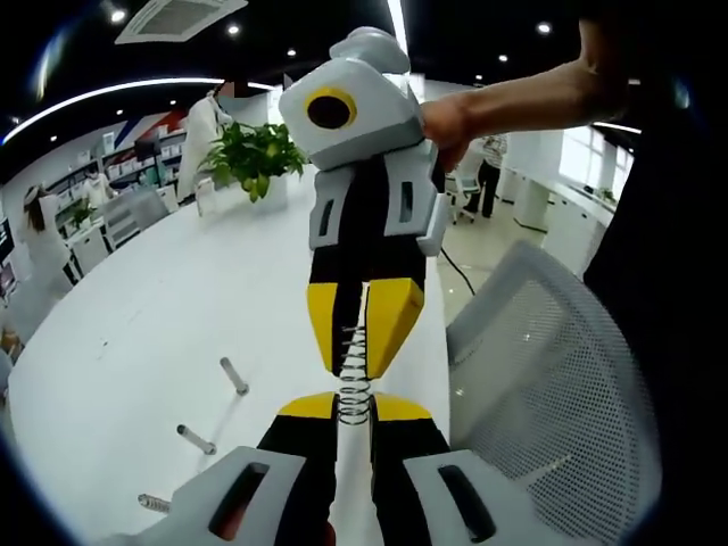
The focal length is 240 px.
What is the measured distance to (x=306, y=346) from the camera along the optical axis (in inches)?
11.83

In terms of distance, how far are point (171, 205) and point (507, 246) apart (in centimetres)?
410.8

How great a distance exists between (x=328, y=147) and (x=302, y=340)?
24.7cm

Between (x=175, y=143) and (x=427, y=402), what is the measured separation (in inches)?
229.84

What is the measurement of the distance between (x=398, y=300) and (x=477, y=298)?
0.229 m

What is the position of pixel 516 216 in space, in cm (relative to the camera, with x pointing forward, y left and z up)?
(303.4, -246.1, 104.1)

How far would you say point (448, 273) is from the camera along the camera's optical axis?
6.391 ft

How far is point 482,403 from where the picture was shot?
0.252 metres

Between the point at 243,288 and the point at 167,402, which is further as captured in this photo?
the point at 243,288

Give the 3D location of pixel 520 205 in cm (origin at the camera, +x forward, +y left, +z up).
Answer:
(289.2, -245.1, 118.7)

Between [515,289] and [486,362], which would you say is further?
[486,362]

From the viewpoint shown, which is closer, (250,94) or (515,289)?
(515,289)

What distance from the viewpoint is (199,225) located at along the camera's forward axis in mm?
702

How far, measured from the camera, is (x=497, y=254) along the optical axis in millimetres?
2234

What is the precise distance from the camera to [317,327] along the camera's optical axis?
119mm

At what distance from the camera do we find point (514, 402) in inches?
8.34

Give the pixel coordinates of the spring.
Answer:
(354, 369)

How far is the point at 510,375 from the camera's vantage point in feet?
0.751
